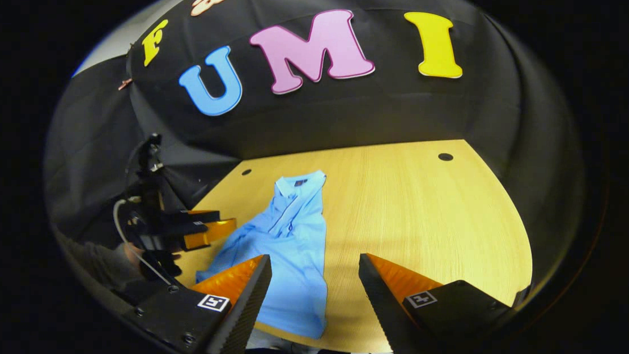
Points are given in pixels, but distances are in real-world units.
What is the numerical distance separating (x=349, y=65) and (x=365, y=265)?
0.594 meters

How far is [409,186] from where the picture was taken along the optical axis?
42.0 cm

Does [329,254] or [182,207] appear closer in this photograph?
[329,254]

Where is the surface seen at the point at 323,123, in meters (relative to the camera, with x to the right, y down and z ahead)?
(0.035, -0.225, 0.651)

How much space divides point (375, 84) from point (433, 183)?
38.6 cm

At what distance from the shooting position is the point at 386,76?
46.5 centimetres

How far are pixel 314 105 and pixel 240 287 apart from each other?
0.633 metres

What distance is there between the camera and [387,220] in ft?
1.148

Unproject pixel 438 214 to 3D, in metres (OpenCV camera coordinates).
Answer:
(0.261, 0.090, 0.311)

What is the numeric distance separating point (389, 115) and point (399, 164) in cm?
20.7

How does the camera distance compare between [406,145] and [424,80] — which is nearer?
[424,80]

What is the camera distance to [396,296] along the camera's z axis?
74 mm

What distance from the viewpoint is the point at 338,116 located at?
61.7 centimetres

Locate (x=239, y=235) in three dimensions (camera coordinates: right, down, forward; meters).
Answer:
(-0.187, 0.165, 0.406)

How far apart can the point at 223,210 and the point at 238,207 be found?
0.213 feet

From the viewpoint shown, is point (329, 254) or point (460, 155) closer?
point (329, 254)

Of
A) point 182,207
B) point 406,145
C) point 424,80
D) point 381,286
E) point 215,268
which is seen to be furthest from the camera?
point 182,207

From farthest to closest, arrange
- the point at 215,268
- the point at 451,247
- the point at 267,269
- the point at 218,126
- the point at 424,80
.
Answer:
the point at 218,126 → the point at 424,80 → the point at 215,268 → the point at 451,247 → the point at 267,269

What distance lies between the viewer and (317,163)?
26.64 inches

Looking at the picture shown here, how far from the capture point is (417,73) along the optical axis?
1.386 ft

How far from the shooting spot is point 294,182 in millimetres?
600

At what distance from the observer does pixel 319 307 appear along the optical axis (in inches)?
8.62

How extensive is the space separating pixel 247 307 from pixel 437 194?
43.8 centimetres
